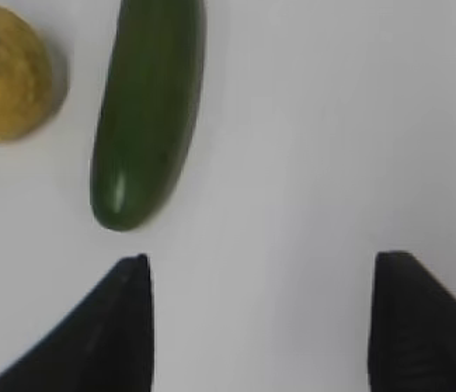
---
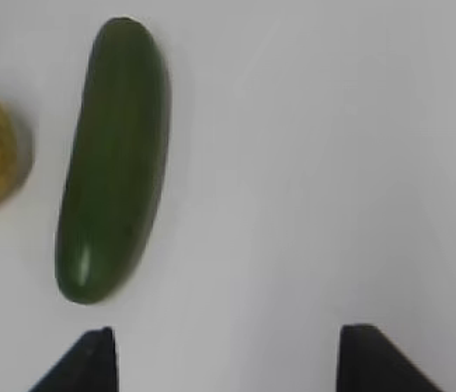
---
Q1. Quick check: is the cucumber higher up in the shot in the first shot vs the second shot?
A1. Yes.

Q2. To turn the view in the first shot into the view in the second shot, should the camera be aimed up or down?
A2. Up.

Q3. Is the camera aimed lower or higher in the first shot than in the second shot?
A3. Lower.

